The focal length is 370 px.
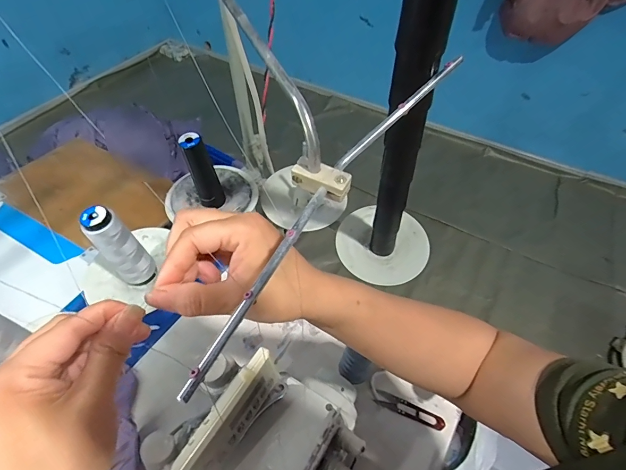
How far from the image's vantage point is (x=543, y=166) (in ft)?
8.106

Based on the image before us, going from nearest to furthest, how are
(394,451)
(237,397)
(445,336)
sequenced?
(445,336)
(237,397)
(394,451)

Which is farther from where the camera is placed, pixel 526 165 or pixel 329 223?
pixel 526 165

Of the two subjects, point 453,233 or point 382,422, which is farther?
point 453,233

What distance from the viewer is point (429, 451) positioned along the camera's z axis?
0.594 meters

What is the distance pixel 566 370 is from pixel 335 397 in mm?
331

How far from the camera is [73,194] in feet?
3.339

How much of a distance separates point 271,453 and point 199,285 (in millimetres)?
276

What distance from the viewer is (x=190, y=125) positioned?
191.0 centimetres

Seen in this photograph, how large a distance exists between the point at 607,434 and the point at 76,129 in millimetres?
1601

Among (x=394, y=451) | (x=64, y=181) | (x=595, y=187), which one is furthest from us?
(x=595, y=187)

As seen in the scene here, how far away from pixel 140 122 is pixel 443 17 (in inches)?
69.89

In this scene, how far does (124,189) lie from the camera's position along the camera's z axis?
102.6cm

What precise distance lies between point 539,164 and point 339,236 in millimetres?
2518

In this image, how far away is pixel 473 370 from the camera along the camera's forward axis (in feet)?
1.090

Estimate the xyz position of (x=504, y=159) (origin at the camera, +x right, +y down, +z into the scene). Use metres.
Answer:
(1.314, -0.521, 2.521)

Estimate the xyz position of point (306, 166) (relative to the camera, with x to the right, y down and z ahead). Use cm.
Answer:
(-0.4, -4.5, 24.0)

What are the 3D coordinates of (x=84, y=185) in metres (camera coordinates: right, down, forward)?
(-0.644, -0.138, 1.032)

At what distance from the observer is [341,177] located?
238 mm

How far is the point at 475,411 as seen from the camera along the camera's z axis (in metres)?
0.350

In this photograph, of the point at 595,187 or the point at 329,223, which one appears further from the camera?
the point at 595,187

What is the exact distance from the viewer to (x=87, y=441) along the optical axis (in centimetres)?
18.8

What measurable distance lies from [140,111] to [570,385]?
6.265ft
